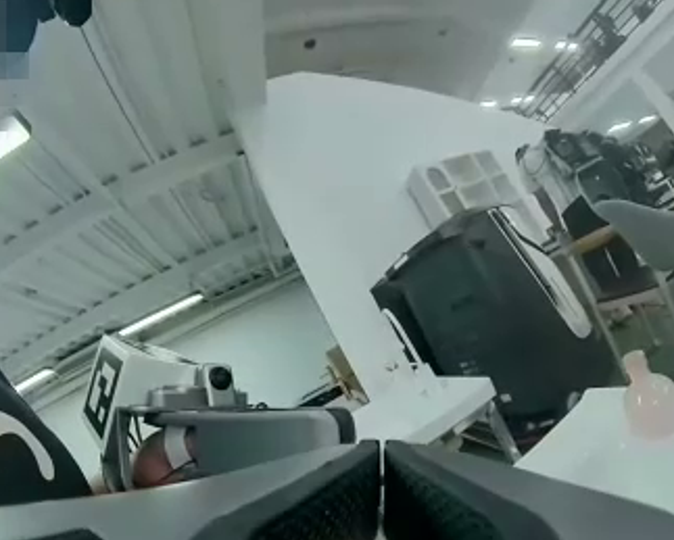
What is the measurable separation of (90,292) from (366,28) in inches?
193.80

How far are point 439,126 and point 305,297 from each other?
2.684 meters

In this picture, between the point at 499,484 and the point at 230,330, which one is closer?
the point at 499,484

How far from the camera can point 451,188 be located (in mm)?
2700

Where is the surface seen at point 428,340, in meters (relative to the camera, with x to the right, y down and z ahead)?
(0.466, 0.364, 1.535)

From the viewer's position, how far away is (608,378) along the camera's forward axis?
3.750 ft

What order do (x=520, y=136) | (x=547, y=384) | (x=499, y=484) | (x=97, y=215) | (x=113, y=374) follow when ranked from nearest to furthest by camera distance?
(x=499, y=484) → (x=113, y=374) → (x=547, y=384) → (x=97, y=215) → (x=520, y=136)

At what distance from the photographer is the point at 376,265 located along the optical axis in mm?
2526

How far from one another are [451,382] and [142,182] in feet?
7.890

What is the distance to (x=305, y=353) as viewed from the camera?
397.7 centimetres

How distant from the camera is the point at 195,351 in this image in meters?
3.977

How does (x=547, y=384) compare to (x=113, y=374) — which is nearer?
(x=113, y=374)

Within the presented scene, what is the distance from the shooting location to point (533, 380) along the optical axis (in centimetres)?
112.3

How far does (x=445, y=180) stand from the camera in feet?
8.935

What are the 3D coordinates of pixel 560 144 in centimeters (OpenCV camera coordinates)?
(142.7, -84.5, 168.0)

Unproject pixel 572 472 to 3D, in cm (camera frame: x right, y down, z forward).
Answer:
(30.4, 26.9, 29.8)

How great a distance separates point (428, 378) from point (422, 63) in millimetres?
5318

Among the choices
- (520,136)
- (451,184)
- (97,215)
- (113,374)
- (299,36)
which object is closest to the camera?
(113,374)

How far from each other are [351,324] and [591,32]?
21.135ft

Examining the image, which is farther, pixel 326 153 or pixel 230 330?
pixel 230 330

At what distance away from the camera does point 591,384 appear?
1.120 metres

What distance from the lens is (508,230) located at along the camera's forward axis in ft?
4.341

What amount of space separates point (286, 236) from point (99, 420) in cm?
165.3
